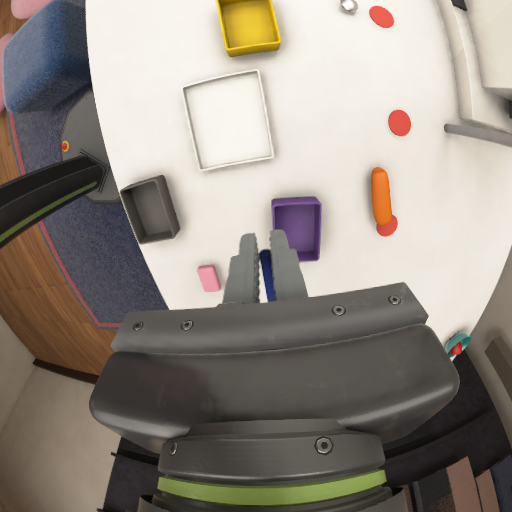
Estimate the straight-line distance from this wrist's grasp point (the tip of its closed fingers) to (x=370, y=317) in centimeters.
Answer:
10.8

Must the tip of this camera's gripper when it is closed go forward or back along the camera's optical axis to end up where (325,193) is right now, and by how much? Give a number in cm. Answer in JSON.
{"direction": "forward", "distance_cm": 14.0}

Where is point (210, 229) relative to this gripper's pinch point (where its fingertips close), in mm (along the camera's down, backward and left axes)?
(-31, -173, 74)

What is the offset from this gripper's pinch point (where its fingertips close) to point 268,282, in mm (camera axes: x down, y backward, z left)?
(29, -12, -4)

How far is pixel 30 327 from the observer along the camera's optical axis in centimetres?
186.1

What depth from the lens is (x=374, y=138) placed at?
25.8 centimetres

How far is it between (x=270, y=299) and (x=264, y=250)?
44 mm

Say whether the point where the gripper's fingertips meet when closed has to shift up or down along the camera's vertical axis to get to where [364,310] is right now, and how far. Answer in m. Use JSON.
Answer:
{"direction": "down", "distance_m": 0.026}

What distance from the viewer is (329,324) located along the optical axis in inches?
2.54

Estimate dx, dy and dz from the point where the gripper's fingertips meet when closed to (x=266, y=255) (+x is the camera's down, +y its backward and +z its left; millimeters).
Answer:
(8, -1, -2)

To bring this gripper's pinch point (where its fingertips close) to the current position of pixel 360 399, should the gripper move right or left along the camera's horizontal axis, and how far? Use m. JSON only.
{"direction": "right", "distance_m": 0.018}

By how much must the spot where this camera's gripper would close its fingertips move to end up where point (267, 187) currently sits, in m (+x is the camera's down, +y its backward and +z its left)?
(-0.085, -0.139, -0.010)

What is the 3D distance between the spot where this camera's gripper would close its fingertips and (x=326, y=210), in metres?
0.19

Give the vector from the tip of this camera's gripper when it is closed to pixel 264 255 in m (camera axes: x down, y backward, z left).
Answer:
(0.008, -0.001, 0.000)

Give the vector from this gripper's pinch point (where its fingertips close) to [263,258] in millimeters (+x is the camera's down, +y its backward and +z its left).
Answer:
(11, -2, 0)

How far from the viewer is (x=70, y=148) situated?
665mm

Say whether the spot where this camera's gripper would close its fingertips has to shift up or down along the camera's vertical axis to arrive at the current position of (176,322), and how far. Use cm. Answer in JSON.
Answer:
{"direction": "down", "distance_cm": 3.2}

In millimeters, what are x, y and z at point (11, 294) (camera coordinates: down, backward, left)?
(457, -1567, 2904)
